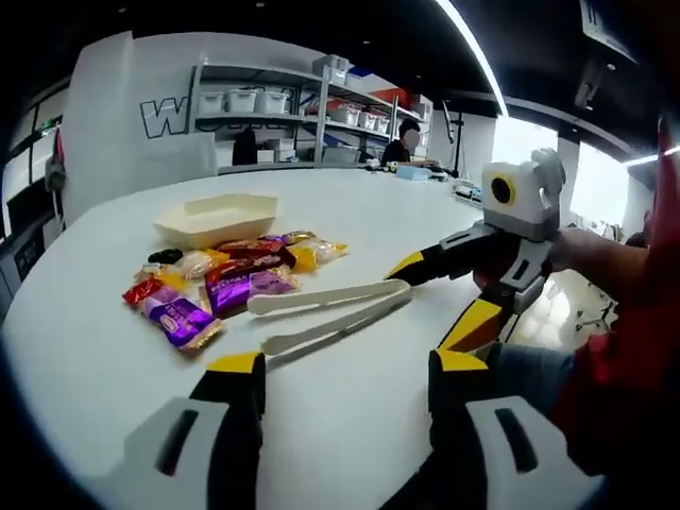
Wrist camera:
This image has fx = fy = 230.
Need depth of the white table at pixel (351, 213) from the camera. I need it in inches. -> 18.1 inches, roughly.
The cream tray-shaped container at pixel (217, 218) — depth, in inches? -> It's roughly 13.8 inches from the lens.
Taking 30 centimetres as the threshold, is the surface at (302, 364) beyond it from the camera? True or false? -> false
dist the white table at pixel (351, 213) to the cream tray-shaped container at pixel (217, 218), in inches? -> Around 10.4 inches.
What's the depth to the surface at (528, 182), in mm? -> About 123 millimetres from the camera.
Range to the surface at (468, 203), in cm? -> 77.1 centimetres or so.
